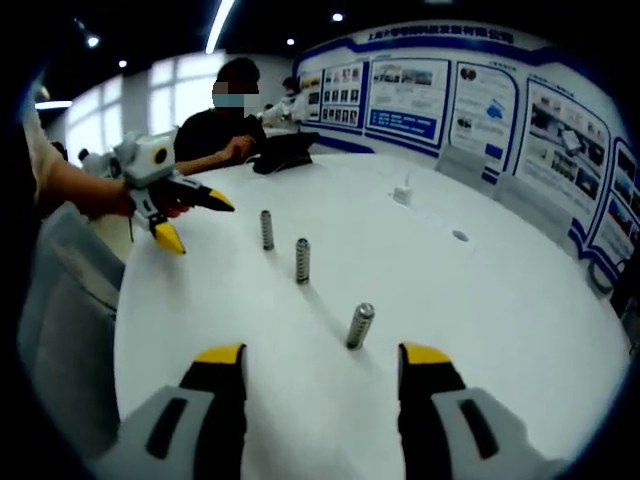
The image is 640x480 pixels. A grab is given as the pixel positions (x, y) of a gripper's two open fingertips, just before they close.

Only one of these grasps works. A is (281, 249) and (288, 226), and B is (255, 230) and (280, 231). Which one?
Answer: B

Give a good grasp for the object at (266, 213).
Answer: [[247, 231], [288, 232]]

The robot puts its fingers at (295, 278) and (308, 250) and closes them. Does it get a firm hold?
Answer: Yes

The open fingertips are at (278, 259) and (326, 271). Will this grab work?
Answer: Yes

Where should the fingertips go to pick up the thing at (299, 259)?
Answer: [[289, 261], [315, 266]]

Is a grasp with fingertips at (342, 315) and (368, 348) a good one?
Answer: Yes

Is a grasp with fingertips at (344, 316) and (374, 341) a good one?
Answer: Yes

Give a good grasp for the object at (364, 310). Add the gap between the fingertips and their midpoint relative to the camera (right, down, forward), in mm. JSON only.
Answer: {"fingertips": [[343, 331], [373, 327]], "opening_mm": 27, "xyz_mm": [30, 70, 168]}

